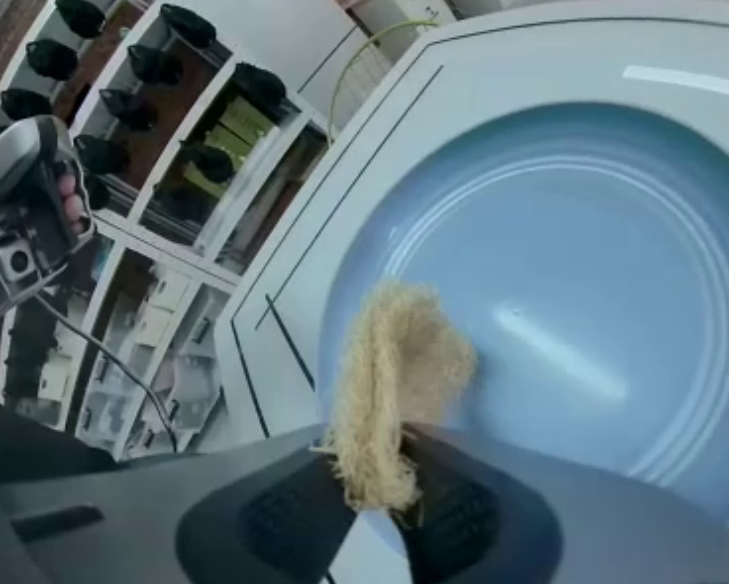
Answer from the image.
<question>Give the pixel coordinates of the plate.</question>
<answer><615, 292></answer>
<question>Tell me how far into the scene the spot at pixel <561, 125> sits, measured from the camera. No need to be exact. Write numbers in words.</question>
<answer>fifteen centimetres</answer>
